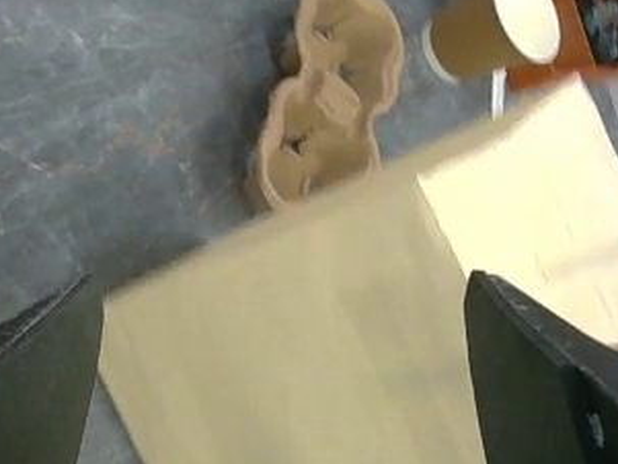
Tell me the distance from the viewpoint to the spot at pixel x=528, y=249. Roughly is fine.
278 mm

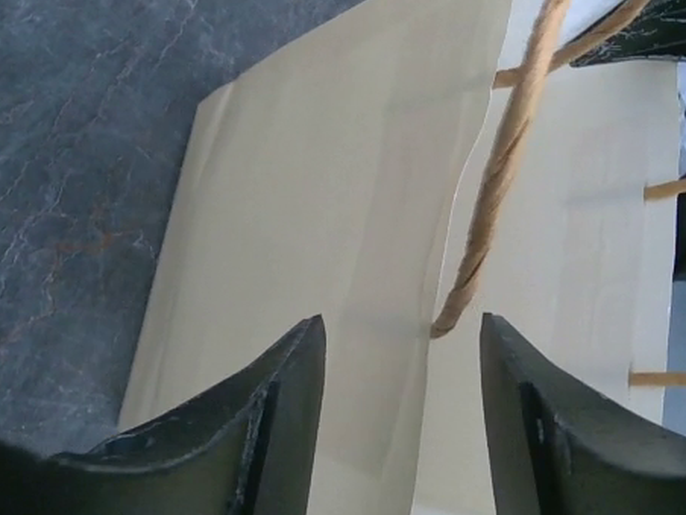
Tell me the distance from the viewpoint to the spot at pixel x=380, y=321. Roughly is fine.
188 mm

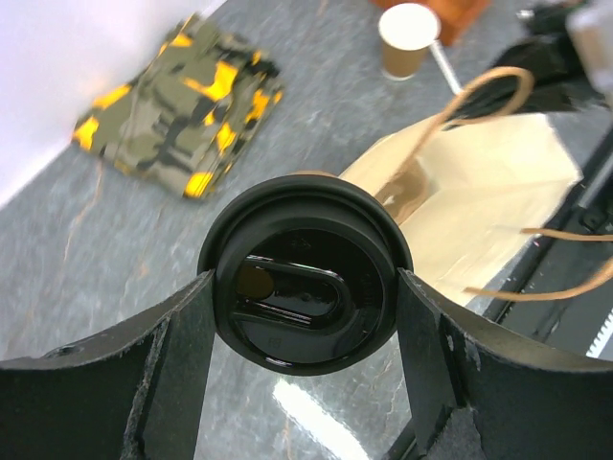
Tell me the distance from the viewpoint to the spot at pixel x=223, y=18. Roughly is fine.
713 mm

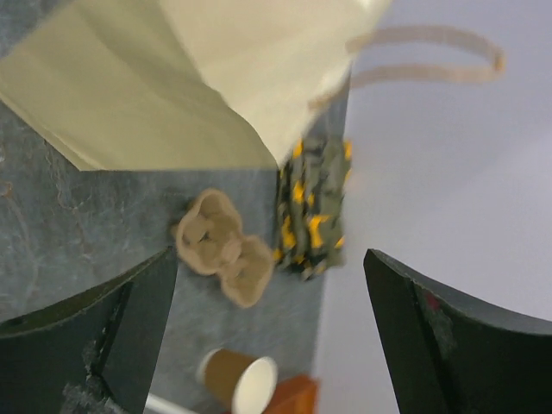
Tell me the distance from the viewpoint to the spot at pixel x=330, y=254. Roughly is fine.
737 mm

